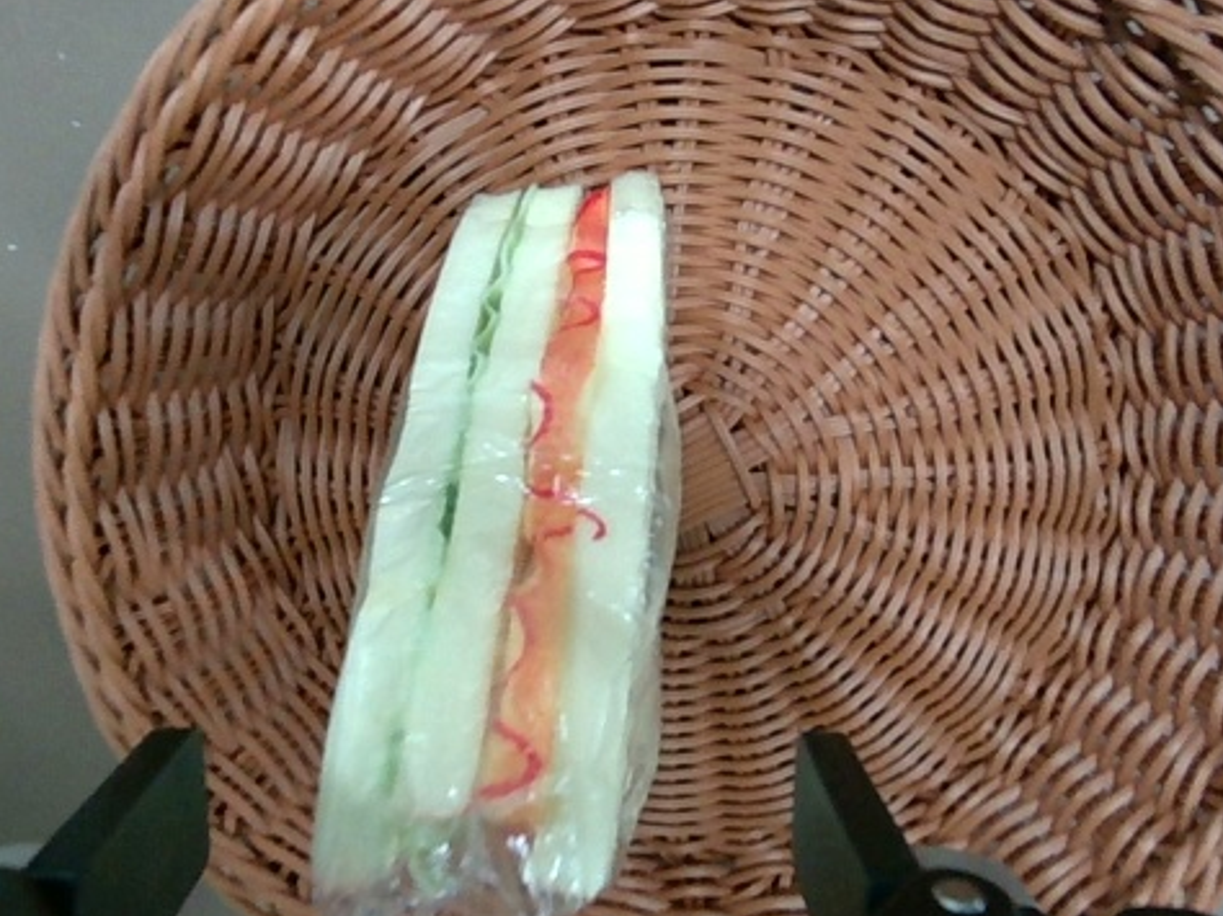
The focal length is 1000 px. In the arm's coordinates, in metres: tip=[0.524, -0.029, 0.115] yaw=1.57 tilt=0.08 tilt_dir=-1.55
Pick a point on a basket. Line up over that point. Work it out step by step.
Basket: pixel (1035, 295)
Going straight down, the gripper lands at: (508, 746)
Error right in the image ~ 0.115 m
Error up in the image ~ 0.068 m
Image right, in the arm's axes = (cos(yaw), sin(yaw)) = (cos(1.57), sin(1.57)) = (0.001, 1.000)
Image up, in the arm's axes = (-sin(yaw), cos(yaw)) = (-1.000, 0.001)
Move = error right * image right + error up * image up = 0.115 * (0.001, 1.000) + 0.068 * (-1.000, 0.001) = (-0.068, 0.115) m
Goal = tip + move = (0.524, -0.029) + (-0.068, 0.115) = (0.456, 0.086) m
Distance to move = sqrt((-0.068)**2 + 0.115**2) = 0.134 m
Already lined up (within 0.02 m)? 0.134 >= 0.02, so no
